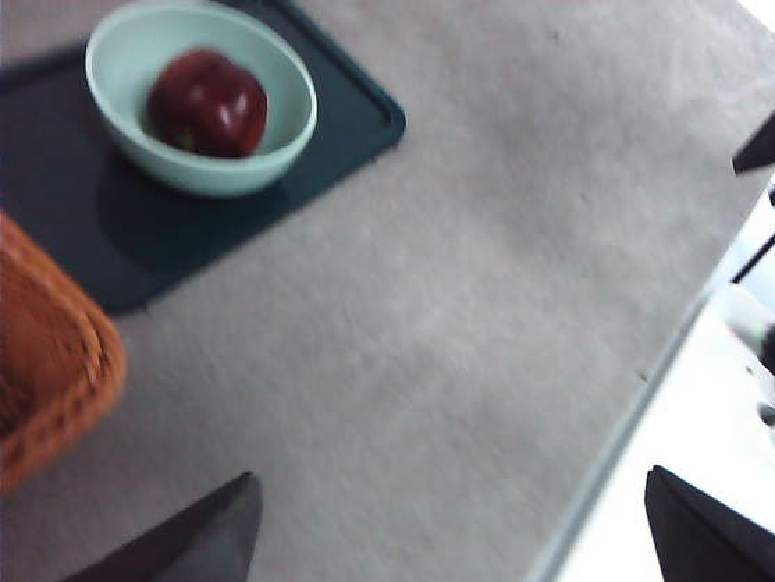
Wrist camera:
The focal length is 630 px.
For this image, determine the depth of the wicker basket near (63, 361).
10.7 inches
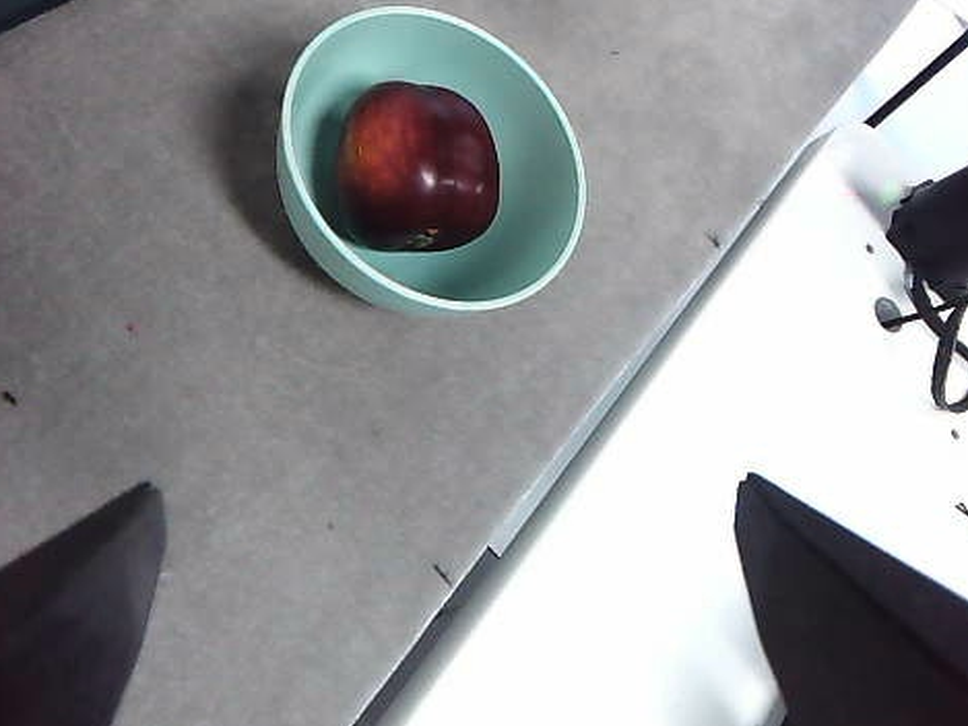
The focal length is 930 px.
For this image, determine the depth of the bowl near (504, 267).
14.3 inches
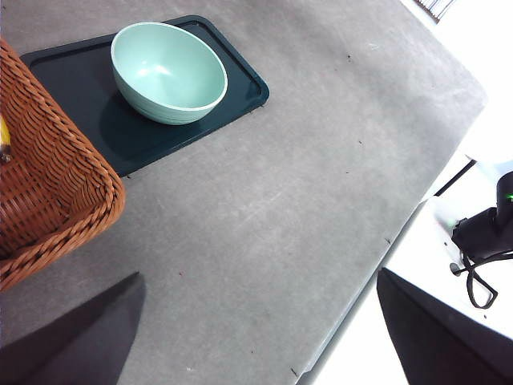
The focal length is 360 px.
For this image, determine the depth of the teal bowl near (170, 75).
17.3 inches
